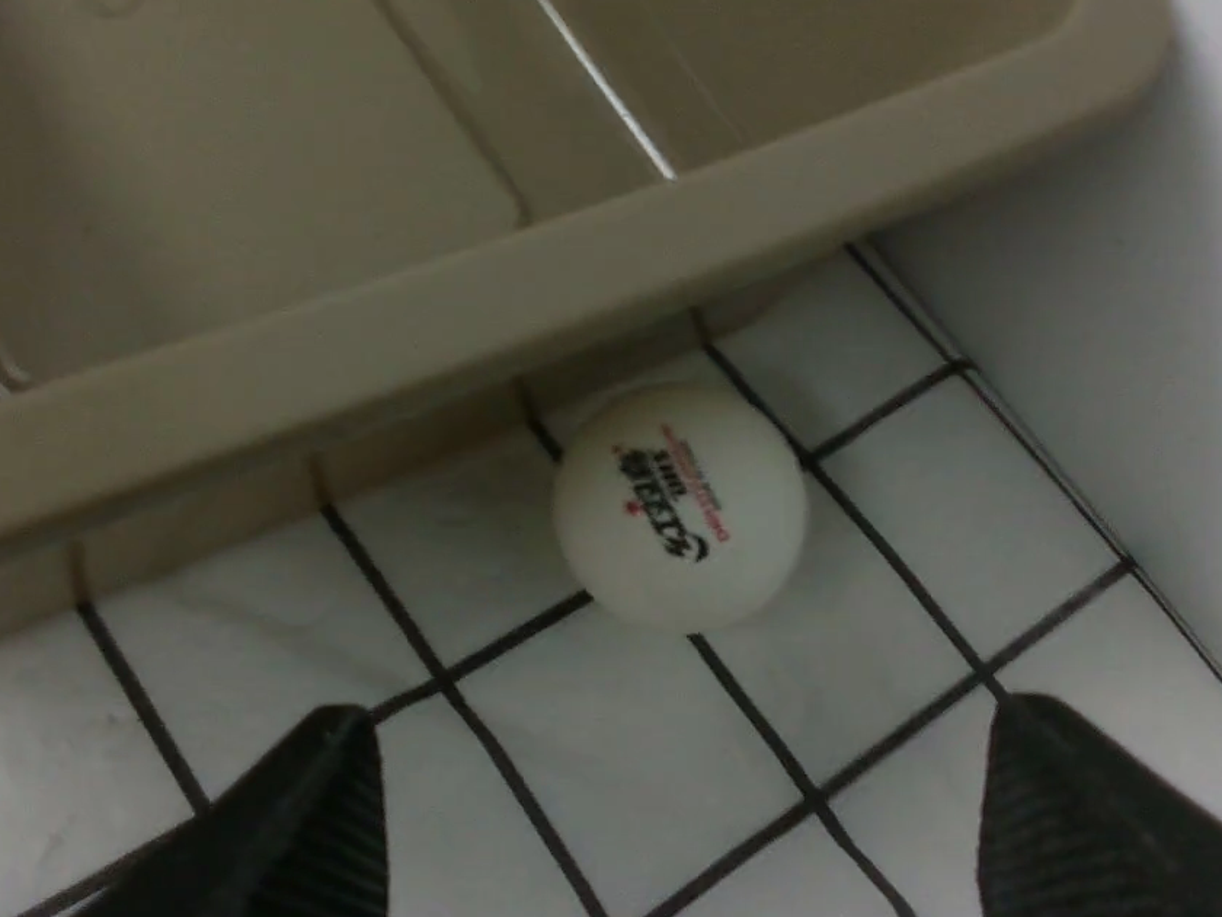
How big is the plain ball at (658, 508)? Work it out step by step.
Actual span ≈ 3.9 cm
Edges: (554, 508), (808, 508)
Span in the image = 808 − 554 = 254 px
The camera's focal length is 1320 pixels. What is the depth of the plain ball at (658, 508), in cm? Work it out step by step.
Depth = focal length × actual span ÷ span in the image = 1320 × 3.9 ÷ 254 = 20.3 cm
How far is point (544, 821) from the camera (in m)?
0.203
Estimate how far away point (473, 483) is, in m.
0.227
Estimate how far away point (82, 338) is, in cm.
22.5
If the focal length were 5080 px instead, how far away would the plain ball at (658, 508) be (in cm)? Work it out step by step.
Depth = focal length × actual span ÷ span in the image = 5080 × 3.9 ÷ 254 = 78.0 cm
